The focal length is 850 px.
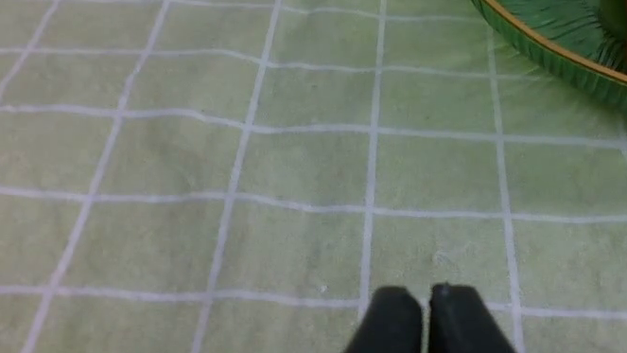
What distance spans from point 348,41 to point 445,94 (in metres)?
0.052

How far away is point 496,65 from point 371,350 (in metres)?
0.270

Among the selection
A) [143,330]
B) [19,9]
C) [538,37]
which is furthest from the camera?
[19,9]

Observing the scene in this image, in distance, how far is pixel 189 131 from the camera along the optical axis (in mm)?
322

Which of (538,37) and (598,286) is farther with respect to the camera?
(538,37)

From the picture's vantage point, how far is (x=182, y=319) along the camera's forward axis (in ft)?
0.861

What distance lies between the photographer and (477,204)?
29.2 centimetres

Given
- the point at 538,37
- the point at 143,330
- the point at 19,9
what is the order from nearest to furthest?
the point at 143,330, the point at 538,37, the point at 19,9

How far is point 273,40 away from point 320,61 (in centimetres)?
2.5

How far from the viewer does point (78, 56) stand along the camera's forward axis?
35.6 centimetres

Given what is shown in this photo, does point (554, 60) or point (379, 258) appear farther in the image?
point (554, 60)

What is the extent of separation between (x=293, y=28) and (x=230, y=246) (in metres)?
0.124

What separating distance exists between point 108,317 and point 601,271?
15.3 cm

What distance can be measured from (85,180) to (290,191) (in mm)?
70

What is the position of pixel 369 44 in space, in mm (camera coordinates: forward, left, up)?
(360, -23, 56)

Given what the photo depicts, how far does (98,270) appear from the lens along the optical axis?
0.908 feet

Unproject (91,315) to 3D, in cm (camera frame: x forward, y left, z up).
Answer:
(26.5, 6.5, -4.1)

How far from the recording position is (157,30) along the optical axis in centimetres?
36.8

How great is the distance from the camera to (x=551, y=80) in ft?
1.115

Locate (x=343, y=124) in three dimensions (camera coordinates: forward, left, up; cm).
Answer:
(32.4, -1.1, 2.0)

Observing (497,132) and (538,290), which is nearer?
(538,290)

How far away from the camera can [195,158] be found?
311 millimetres

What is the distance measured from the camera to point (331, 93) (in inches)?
13.27
